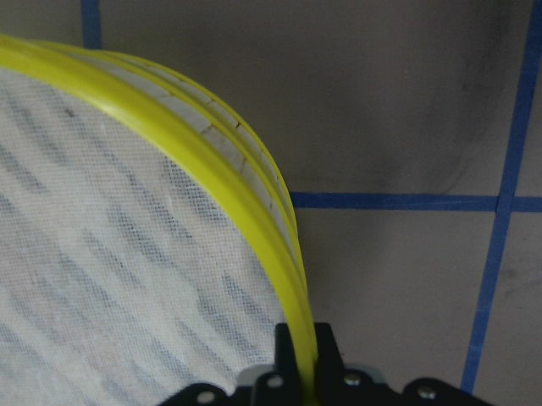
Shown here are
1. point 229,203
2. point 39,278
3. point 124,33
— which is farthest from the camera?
point 124,33

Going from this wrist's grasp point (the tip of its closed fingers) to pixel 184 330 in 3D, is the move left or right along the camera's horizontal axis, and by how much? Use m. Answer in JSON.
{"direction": "left", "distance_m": 0.053}

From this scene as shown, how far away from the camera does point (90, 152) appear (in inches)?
6.22

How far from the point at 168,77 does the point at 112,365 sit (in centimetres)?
13.9

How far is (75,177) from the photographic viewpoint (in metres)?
0.163

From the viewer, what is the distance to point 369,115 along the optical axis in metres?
0.224

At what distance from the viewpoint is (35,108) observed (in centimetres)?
14.9

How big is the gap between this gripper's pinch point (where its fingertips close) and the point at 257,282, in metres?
0.031

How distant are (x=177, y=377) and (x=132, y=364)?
0.023 metres

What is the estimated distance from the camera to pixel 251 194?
108mm

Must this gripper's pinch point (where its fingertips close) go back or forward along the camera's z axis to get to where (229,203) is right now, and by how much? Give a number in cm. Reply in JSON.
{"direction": "back", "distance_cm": 5.6}

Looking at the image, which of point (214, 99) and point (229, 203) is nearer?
point (229, 203)

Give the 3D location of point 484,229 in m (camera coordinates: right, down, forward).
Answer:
(0.133, 0.016, 0.245)

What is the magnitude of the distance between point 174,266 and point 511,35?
215mm

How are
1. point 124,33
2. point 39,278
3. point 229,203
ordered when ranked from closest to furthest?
point 229,203
point 39,278
point 124,33

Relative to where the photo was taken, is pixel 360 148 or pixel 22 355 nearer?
pixel 22 355

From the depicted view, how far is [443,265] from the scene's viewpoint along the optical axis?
0.825ft

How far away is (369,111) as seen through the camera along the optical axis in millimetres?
224

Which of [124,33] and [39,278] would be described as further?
[124,33]

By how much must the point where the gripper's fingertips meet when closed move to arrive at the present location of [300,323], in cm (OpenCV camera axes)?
(-0.4, -2.2, -4.2)

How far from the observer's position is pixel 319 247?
24.6 cm

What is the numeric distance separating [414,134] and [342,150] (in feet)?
0.139

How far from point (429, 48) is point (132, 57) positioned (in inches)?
6.33

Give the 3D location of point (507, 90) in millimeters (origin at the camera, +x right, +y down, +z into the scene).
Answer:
(133, -65, 222)

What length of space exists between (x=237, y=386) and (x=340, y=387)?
32 mm

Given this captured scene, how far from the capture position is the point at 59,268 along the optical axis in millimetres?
179

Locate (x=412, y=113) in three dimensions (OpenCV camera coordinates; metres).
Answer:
(0.080, -0.052, 0.225)
